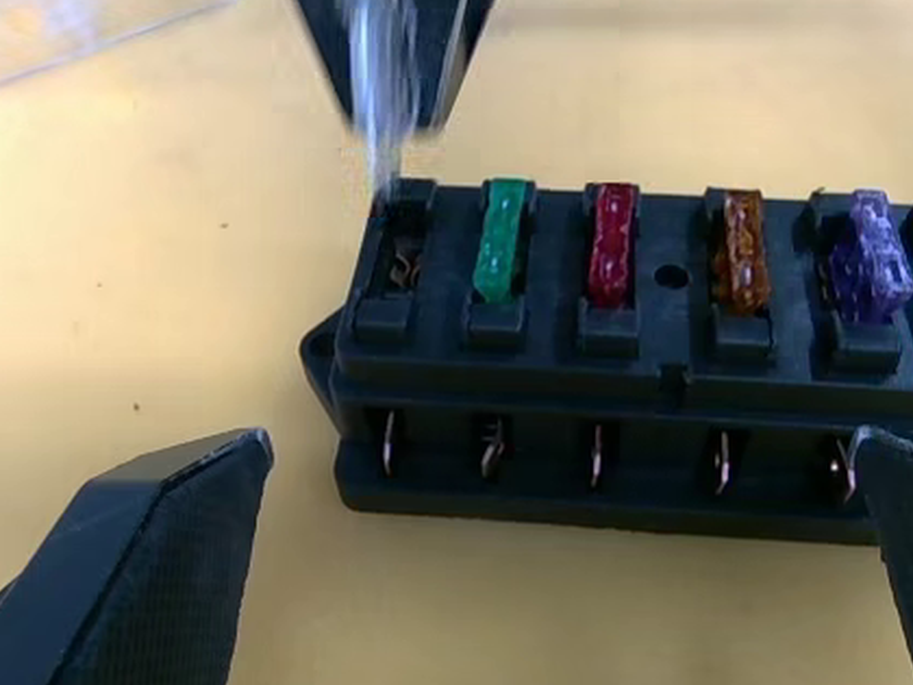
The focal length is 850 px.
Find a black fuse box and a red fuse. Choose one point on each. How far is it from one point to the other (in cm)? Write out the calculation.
Black fuse box: at (666, 412), depth: about 11.5 cm
Red fuse: at (607, 270), depth: about 11.8 cm
Gap in the image plane: about 2.1 cm
Depth gap = 11.8 - 11.5 = 0.3 cm
Total distance = sqrt(gap in the image plane^2 + depth gap^2) = sqrt(2.1^2 + 0.3^2) = 2.1 cm
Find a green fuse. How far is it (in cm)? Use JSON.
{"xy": [492, 281], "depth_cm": 11.6}
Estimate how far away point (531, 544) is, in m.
0.127
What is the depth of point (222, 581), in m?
0.085
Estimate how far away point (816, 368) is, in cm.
11.2
